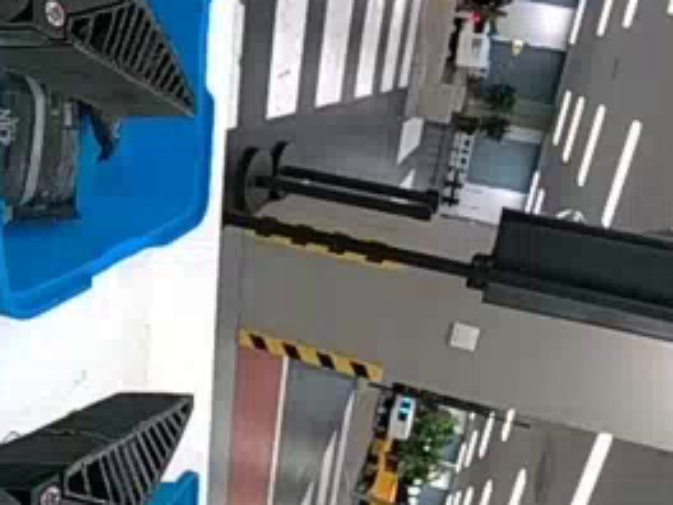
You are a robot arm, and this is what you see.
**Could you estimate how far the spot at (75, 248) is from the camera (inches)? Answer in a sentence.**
The depth of the spot at (75, 248) is 16.1 inches.

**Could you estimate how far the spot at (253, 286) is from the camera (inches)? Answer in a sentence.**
The depth of the spot at (253, 286) is 114.0 inches.

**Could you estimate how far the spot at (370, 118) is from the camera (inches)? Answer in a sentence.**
The depth of the spot at (370, 118) is 197.6 inches.

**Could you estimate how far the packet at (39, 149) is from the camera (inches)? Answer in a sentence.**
The depth of the packet at (39, 149) is 14.3 inches.

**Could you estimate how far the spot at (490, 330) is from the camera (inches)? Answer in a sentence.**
The depth of the spot at (490, 330) is 102.4 inches.

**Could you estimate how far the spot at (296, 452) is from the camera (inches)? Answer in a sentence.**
The depth of the spot at (296, 452) is 196.8 inches.

